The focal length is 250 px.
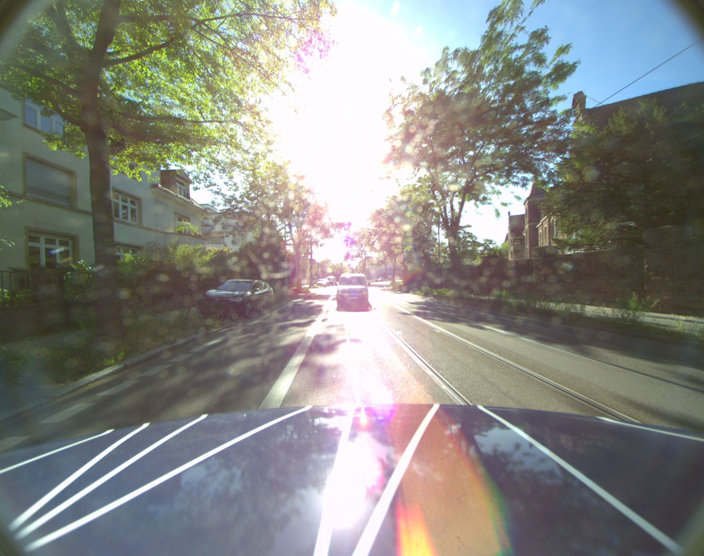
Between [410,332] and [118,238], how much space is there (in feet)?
58.3

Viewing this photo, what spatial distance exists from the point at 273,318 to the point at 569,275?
1356 centimetres

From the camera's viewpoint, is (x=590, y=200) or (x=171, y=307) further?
(x=590, y=200)

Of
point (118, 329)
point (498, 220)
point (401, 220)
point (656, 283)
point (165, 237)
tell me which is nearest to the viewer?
point (118, 329)

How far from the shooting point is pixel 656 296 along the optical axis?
8.09 m

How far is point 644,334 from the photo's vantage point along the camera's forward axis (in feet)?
20.1

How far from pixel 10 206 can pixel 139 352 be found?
36.4 ft

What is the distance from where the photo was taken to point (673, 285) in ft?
25.3

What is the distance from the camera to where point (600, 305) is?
388 inches

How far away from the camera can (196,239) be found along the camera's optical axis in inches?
802

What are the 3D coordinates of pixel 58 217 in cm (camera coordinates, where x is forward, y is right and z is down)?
(1165, -1391, -296)

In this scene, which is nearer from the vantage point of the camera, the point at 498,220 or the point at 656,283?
the point at 656,283

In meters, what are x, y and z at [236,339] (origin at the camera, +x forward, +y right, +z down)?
(7.30, -3.44, 1.73)

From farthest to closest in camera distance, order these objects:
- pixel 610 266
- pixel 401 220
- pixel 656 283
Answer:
1. pixel 401 220
2. pixel 610 266
3. pixel 656 283

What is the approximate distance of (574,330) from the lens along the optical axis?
7.22m

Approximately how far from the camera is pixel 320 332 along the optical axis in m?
7.73

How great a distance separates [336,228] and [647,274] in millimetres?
32119

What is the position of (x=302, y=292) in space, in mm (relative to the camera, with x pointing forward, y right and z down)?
(27966, -5701, 1374)

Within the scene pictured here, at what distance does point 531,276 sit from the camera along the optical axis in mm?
13558

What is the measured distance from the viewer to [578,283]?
10.9 m

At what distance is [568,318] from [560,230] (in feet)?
44.0

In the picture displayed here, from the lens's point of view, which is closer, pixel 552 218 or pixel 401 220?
pixel 552 218

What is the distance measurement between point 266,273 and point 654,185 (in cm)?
2862
